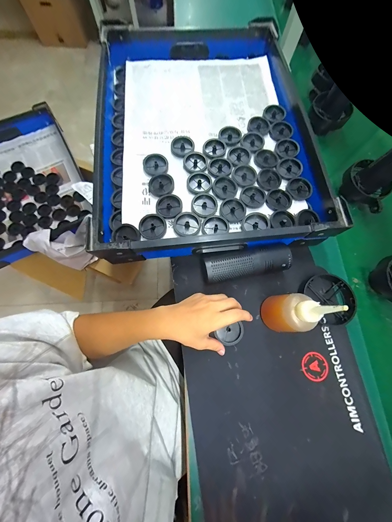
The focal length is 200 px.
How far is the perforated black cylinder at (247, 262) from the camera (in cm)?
37.6
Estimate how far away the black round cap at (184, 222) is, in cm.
39.2
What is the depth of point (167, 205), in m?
0.389
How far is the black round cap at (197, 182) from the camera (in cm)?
41.7
